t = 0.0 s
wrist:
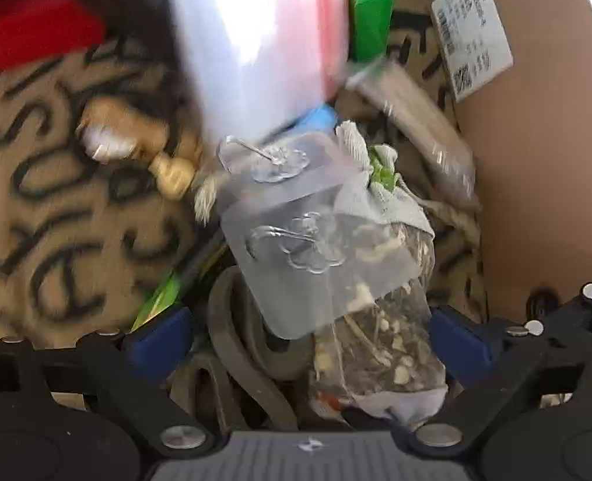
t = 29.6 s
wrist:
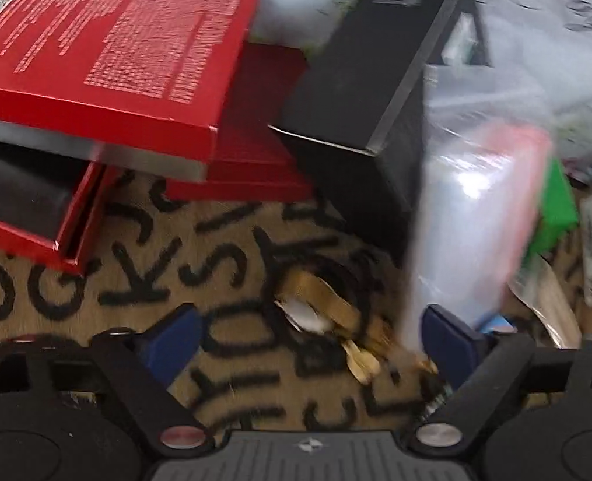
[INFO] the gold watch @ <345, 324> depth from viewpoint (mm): 192
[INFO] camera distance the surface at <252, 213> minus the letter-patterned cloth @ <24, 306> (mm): 46
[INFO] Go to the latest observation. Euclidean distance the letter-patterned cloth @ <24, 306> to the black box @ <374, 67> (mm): 168
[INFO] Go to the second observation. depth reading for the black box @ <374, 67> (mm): 138
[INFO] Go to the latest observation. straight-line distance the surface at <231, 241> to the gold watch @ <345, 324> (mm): 63
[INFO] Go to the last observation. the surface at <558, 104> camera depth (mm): 220
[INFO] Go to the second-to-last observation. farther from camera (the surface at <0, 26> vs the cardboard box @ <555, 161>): cardboard box @ <555, 161>
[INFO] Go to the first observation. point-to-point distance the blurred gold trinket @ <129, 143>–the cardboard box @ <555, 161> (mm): 200
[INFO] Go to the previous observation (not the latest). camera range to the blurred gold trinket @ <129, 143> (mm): 174
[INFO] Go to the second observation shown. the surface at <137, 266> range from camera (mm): 178
